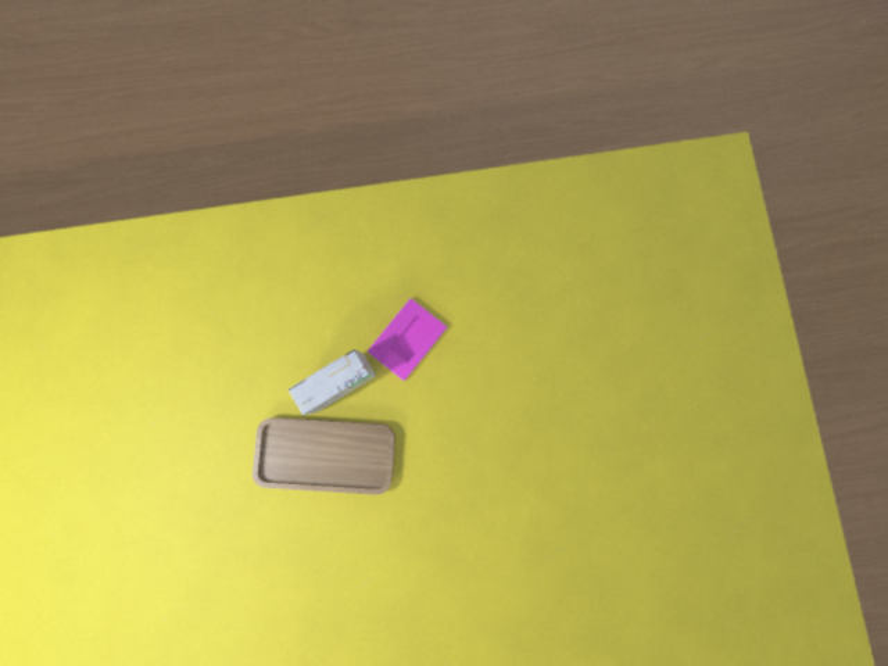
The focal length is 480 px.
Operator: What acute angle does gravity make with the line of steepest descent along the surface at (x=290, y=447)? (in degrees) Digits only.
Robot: 90
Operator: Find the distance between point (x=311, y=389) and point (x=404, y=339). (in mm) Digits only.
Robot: 131
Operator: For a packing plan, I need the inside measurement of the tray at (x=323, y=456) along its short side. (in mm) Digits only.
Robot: 70
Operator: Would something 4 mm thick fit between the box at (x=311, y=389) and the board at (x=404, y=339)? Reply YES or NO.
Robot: YES
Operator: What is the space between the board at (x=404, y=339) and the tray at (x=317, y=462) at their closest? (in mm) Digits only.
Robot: 58
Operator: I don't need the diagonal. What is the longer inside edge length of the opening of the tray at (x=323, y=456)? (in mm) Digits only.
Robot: 154
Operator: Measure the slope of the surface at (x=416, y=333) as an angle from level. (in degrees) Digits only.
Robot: 0
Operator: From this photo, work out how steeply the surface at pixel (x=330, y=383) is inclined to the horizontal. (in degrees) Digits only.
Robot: 0
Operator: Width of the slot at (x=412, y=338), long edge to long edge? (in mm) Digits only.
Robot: 30
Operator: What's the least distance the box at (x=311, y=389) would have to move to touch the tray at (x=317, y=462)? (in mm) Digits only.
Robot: 9
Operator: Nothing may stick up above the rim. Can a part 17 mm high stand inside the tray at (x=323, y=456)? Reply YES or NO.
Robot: NO
